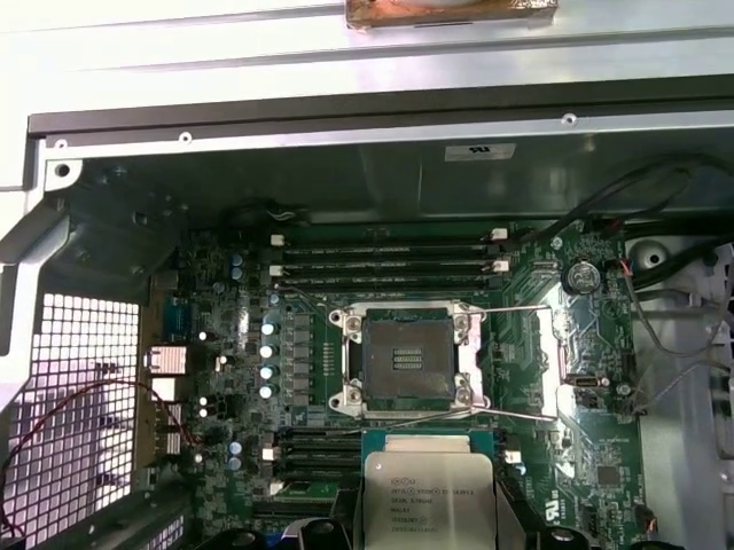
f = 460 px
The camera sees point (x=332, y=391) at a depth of 29.8 cm.
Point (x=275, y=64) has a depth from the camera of 35.6 cm.
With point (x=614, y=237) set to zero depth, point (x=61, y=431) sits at -8.3 cm.
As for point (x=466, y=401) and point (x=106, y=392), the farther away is point (x=466, y=401).
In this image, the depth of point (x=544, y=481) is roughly 28.0 cm.
